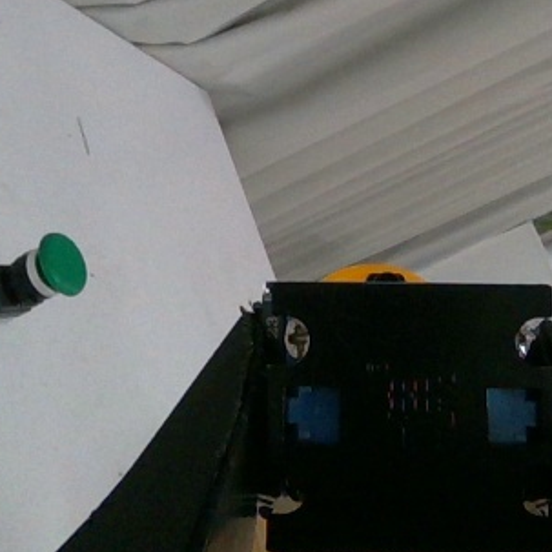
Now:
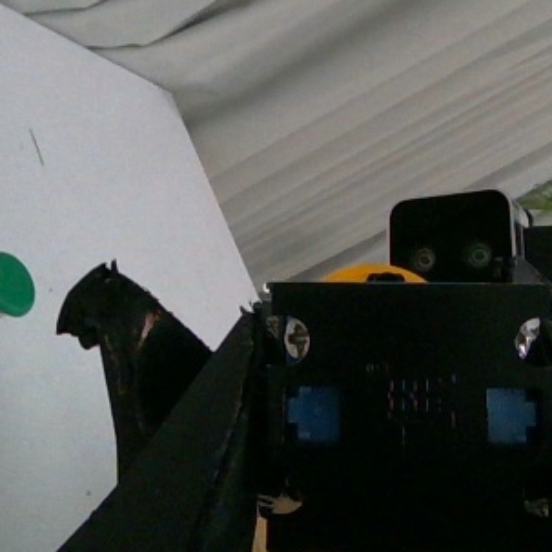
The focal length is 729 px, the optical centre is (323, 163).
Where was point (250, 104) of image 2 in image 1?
[283, 108]
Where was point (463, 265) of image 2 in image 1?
moved
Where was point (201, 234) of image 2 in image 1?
[231, 232]
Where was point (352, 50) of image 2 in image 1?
[387, 60]
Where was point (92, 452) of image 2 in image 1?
[124, 435]
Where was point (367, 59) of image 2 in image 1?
[401, 70]
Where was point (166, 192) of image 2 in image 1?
[200, 189]
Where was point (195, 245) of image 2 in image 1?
[225, 242]
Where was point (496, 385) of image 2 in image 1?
on the gripper
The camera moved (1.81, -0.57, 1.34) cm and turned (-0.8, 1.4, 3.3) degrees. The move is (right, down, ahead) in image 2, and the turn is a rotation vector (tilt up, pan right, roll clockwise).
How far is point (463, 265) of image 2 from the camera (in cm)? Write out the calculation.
Match in image 1: it moved, so can't triangulate
Estimated depth ≈ 22.8 cm
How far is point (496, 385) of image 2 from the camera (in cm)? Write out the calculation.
Match in image 1: it moves with the camera, so can't triangulate
Estimated depth ≈ 8.5 cm
